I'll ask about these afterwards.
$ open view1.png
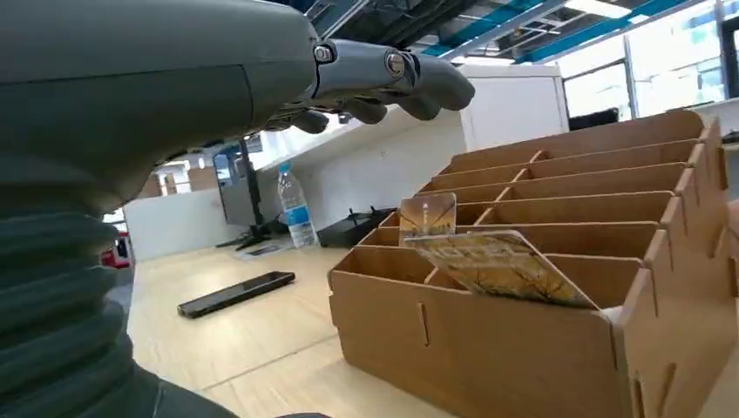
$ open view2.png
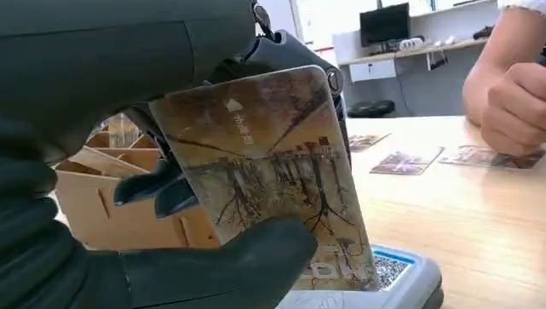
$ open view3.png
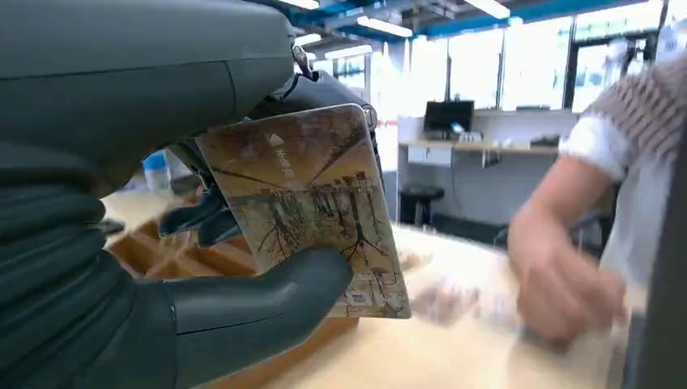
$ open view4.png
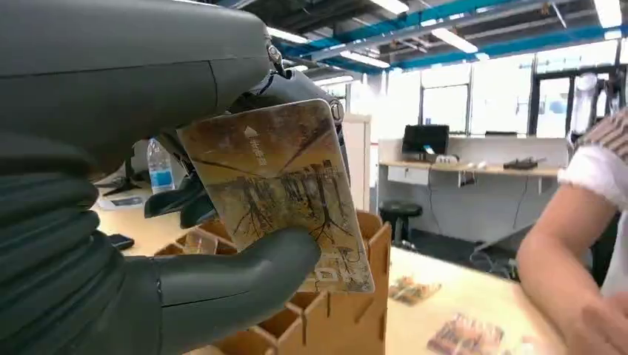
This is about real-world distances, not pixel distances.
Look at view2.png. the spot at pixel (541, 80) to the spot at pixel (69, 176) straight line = 38.6 centimetres.
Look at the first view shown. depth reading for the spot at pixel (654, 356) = 14.3 centimetres.
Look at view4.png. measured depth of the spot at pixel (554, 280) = 36.4 centimetres.
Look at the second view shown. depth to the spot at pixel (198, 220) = 24.3 centimetres.
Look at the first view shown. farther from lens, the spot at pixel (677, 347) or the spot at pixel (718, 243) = The spot at pixel (718, 243).
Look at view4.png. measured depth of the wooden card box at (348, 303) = 23.0 centimetres.
